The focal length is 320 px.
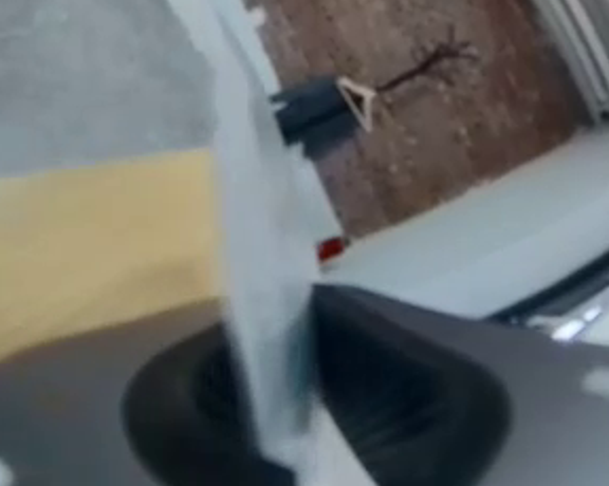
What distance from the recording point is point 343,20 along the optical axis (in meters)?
2.02

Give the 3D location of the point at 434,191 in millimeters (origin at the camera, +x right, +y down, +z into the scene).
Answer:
(968, -346, 2279)

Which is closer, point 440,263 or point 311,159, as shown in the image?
point 440,263

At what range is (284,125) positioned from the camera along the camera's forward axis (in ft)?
6.89

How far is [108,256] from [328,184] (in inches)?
92.18

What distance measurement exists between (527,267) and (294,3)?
2.40 meters

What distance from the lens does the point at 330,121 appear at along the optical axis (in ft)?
6.84

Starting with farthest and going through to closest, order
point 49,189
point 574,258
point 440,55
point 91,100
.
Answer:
point 440,55 → point 574,258 → point 91,100 → point 49,189

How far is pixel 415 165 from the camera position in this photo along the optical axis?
225.4cm

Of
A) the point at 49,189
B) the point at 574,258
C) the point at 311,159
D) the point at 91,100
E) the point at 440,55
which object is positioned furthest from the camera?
the point at 311,159

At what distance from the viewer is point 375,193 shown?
7.775 feet

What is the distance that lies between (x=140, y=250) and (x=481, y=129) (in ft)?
8.22

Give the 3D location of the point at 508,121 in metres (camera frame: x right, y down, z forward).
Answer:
(1.541, -0.805, 2.022)

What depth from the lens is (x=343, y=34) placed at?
2.06 metres

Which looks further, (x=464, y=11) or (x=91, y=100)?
(x=464, y=11)

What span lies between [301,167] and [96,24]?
5.601 ft

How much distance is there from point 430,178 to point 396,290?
119.5 cm

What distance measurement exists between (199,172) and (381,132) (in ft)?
7.33

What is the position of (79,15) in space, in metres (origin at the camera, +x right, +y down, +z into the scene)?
(-0.969, -0.866, 0.920)

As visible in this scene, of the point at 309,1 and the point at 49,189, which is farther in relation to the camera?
the point at 309,1

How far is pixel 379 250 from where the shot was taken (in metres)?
2.06

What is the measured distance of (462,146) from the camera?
214.8 cm

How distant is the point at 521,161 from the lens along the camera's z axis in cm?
209.1
